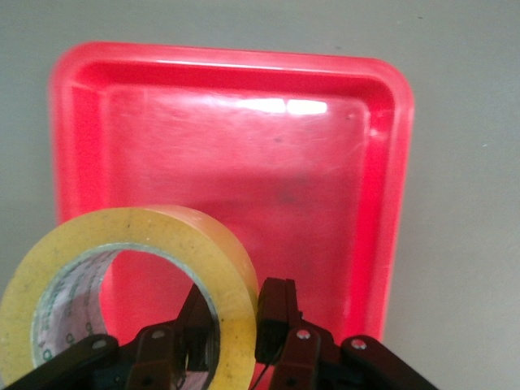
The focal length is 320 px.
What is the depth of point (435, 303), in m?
0.287
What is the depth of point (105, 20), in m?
0.238
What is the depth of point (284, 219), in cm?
26.9
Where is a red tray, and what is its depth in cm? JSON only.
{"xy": [284, 145], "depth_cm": 25.7}
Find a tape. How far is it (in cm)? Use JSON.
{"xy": [49, 309], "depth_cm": 13.3}
